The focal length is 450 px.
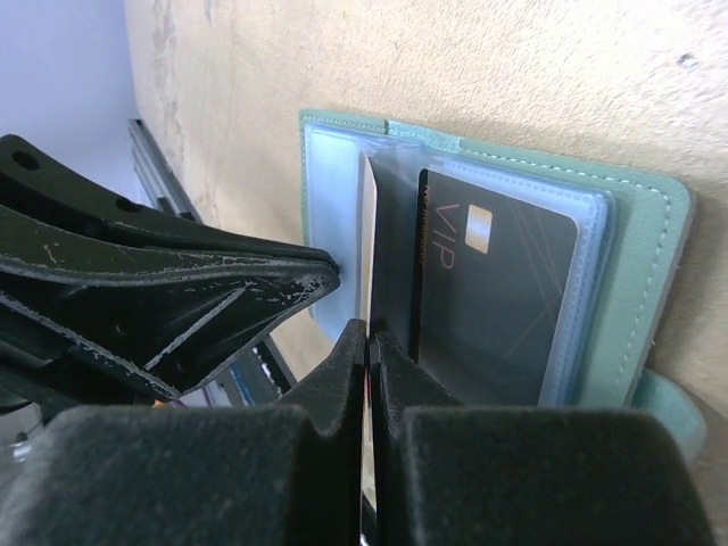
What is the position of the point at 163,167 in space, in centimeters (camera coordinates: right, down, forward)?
(-24.8, -13.2, 52.7)

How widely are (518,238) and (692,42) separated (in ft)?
0.159

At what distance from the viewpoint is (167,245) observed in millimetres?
161

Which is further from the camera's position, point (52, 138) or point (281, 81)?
point (52, 138)

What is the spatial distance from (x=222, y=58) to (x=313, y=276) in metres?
0.196

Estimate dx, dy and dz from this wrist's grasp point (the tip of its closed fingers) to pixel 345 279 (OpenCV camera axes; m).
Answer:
(-0.009, -0.016, 0.032)

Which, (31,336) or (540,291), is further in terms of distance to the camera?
(31,336)

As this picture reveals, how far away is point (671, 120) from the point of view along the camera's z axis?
0.278 feet

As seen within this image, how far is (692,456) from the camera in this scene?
91 millimetres

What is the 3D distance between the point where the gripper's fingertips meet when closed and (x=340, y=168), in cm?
6.0

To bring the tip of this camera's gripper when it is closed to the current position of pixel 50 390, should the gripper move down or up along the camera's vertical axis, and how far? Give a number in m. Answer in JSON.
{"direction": "down", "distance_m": 0.022}

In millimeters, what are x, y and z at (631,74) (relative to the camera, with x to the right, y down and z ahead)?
(52, -41, 89)

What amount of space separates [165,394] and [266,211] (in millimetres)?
129

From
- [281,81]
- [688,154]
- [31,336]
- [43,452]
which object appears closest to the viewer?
[43,452]

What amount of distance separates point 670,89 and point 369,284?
9.8 centimetres

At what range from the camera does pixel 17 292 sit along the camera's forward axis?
13.3 cm

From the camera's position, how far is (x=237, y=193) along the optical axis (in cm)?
31.4

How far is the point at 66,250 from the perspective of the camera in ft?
0.447

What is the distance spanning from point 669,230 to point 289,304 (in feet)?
0.429

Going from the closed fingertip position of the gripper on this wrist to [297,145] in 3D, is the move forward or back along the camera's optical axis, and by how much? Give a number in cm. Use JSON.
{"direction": "forward", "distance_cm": 7.0}

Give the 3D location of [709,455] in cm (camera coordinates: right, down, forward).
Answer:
(7.0, 3.6, 9.1)

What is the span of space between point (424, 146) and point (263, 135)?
0.476ft

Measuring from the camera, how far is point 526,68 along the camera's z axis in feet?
0.355

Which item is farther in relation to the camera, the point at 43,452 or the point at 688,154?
the point at 688,154

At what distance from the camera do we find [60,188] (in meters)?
0.149

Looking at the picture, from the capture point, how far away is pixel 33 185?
142mm

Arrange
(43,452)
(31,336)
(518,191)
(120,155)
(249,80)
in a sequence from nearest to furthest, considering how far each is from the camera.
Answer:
(43,452), (518,191), (31,336), (249,80), (120,155)
